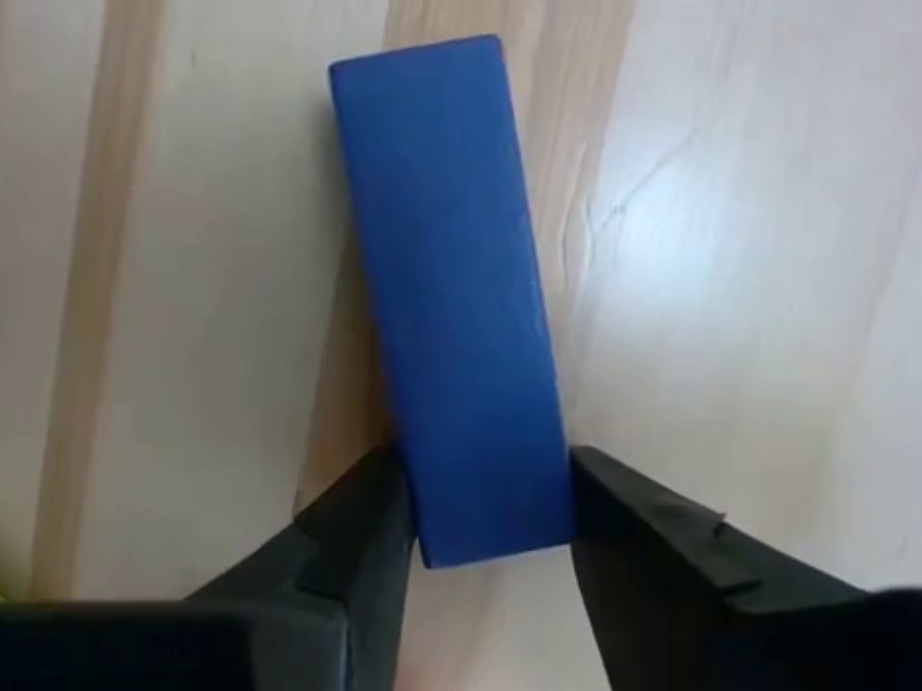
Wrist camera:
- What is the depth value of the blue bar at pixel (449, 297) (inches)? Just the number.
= 3.6
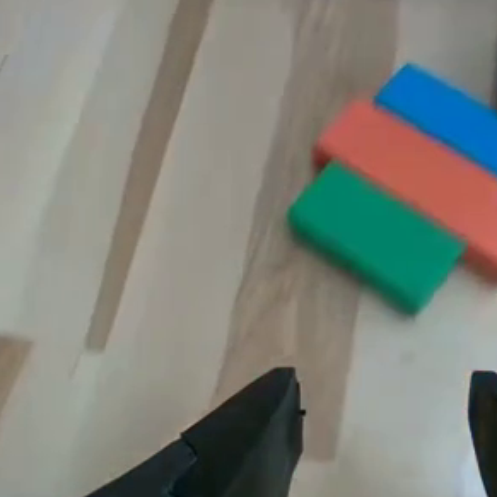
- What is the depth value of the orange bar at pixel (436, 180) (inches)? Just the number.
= 8.1
